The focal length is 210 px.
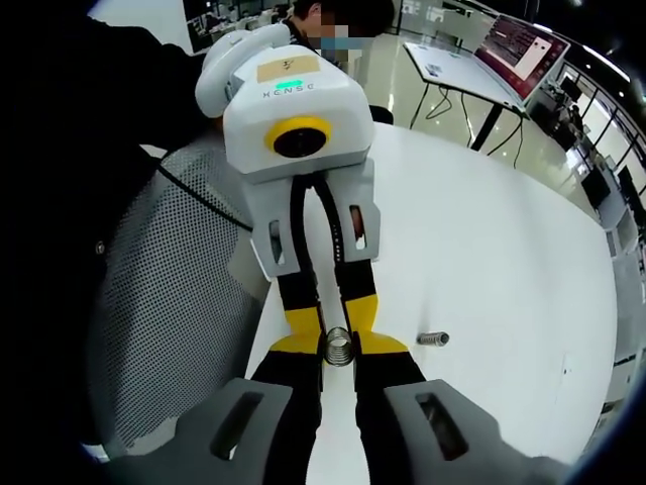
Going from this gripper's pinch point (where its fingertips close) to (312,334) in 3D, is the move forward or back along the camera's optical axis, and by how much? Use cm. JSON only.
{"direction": "back", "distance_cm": 2.1}

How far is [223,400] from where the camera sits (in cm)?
4.5

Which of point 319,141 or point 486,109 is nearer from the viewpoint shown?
point 319,141

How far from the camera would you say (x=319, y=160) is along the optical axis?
0.104m

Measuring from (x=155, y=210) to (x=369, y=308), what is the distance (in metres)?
0.192

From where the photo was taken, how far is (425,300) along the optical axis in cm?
24.8

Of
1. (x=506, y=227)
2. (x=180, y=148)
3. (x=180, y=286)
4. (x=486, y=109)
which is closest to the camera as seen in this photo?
(x=180, y=148)

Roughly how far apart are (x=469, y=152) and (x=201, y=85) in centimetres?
50.8

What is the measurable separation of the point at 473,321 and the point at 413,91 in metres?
2.536

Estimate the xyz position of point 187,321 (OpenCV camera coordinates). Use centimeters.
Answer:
(-15.2, 8.6, 17.7)

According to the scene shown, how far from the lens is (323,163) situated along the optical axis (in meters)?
0.109

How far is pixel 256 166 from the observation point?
0.094 meters

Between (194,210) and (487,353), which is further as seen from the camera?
(487,353)

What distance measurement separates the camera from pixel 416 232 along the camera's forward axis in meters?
0.292

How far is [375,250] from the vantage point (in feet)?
0.425

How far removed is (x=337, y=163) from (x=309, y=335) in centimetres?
9.4

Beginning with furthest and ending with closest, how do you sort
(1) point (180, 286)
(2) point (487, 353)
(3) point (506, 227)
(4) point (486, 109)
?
(4) point (486, 109) → (3) point (506, 227) → (2) point (487, 353) → (1) point (180, 286)

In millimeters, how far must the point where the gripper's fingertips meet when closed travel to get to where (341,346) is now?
7

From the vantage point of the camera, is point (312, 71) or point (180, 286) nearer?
point (312, 71)

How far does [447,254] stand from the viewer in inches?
10.89

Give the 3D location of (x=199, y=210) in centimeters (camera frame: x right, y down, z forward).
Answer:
(-13.0, -2.9, 18.1)

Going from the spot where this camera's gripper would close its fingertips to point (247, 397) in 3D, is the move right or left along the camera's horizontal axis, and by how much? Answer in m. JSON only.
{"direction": "left", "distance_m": 0.030}

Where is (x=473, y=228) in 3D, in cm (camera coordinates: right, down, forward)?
(23.3, -1.9, 29.6)

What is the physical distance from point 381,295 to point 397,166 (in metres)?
0.229

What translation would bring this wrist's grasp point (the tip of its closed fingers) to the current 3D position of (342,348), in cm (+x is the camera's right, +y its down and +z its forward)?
(0.3, 0.3, -0.8)

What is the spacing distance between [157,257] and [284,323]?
0.159m

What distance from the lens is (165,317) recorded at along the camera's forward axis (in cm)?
15.3
